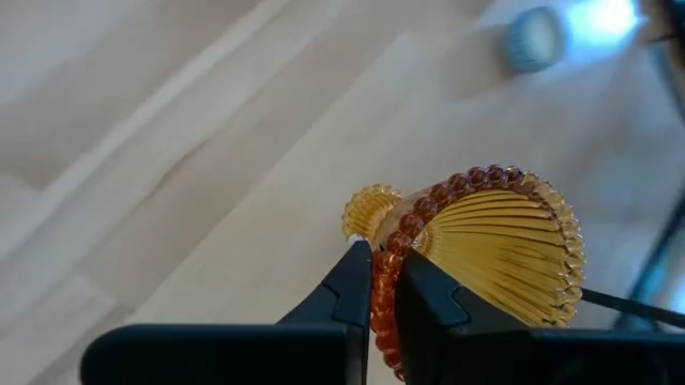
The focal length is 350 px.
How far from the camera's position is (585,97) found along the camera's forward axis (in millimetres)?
423

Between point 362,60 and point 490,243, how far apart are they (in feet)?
0.740

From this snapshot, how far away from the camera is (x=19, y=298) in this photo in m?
0.214

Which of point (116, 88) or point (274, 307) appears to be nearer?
point (116, 88)

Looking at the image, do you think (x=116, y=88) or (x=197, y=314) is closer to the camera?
(x=116, y=88)

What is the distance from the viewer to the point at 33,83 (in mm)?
213

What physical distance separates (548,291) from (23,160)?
0.289 m

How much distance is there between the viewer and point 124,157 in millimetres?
233

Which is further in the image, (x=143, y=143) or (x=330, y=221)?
(x=330, y=221)

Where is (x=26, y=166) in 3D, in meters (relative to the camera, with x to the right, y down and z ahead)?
(-0.198, -0.018, 0.213)

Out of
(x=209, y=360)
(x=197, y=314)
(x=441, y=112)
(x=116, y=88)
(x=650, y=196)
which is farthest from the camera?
(x=650, y=196)

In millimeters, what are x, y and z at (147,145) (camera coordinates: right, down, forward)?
(-138, -35, 239)

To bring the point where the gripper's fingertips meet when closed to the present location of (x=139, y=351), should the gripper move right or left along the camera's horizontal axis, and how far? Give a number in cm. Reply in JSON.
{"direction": "left", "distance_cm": 3.1}

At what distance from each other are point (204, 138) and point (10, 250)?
13.5 centimetres

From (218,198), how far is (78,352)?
134 mm

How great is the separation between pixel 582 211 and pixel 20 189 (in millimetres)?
540

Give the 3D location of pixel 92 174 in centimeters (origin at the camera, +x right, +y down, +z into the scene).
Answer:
(-16.7, -1.4, 22.6)

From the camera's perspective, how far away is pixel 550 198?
0.108 metres

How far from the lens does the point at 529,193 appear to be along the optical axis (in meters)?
0.107

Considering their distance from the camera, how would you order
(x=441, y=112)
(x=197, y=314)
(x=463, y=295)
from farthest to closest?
(x=441, y=112), (x=197, y=314), (x=463, y=295)

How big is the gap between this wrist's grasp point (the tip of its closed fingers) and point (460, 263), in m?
0.040

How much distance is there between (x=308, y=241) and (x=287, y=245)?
0.060 ft

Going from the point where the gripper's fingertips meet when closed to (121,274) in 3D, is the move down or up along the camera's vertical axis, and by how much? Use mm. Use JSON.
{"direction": "down", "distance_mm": 35}

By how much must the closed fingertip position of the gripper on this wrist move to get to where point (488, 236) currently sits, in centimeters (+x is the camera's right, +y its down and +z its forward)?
(4.2, -0.4, 1.5)

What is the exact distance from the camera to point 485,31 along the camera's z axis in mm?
356

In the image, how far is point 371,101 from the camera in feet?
1.006

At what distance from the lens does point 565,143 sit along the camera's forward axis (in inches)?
16.15
